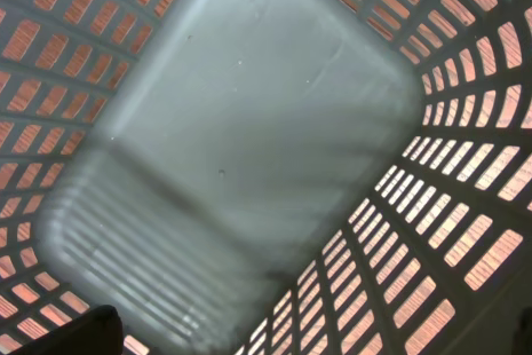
<question>The grey basket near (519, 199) sits on which side of the fingers, left or right? Return JSON.</question>
<answer>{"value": "right"}</answer>
<question>Along the gripper's forward direction, how far do the fingertips have left to the grey basket, in inches? Return JSON.</question>
<answer>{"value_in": 2.4}</answer>
